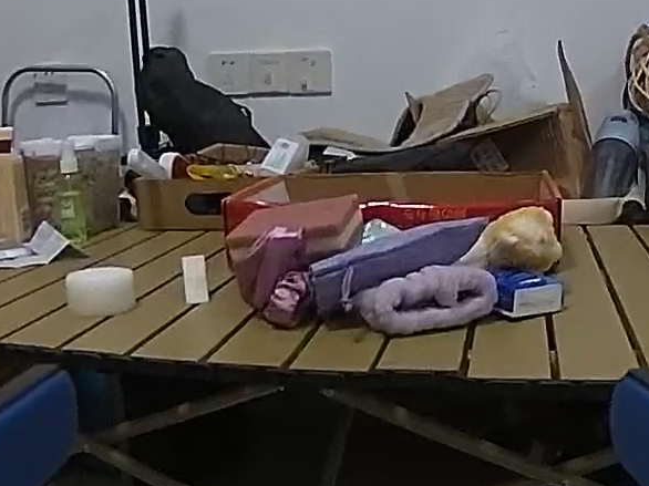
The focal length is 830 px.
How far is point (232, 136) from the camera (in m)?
1.43
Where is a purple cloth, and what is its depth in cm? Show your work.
Pixel: (440, 243)
Opposite edges: (313, 294), (484, 219)
Size in pixels = sqrt((484 - 313)**2 + (294 - 219)**2) = 187 px
True size ~ 14.4 cm
Distance = focal length * true size / size in pixels = 830 * 14.4 / 187 = 63.9 cm
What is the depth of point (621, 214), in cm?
101.9
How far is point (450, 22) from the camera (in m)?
1.55
